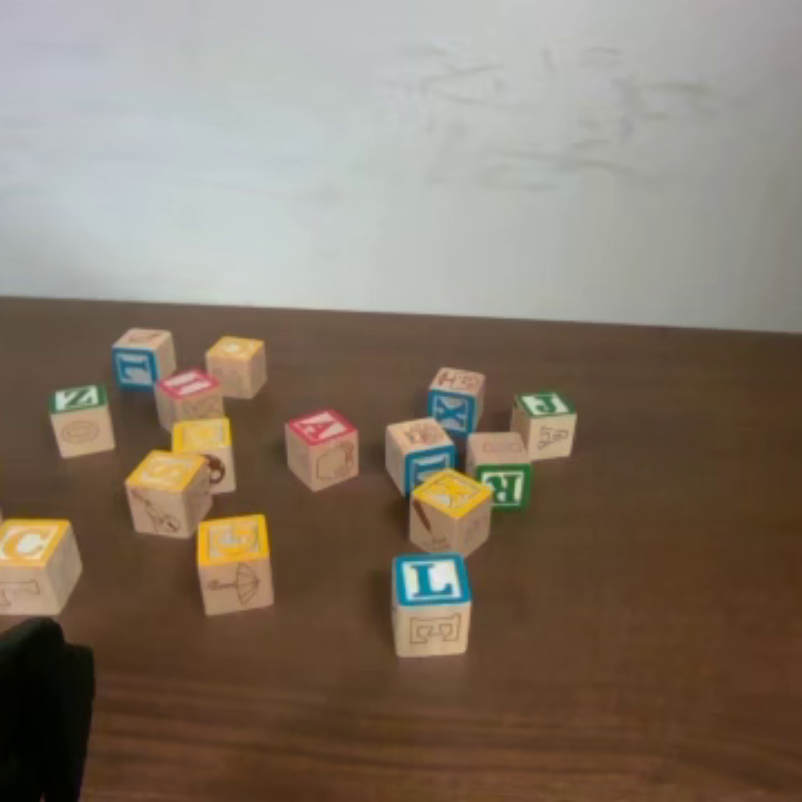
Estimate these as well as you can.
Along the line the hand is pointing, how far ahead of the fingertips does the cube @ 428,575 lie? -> ~18cm
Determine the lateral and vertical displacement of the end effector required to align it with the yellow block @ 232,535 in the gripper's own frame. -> left 9cm and down 12cm
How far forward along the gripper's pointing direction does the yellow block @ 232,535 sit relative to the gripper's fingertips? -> ~20cm
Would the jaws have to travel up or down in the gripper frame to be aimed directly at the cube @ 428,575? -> down
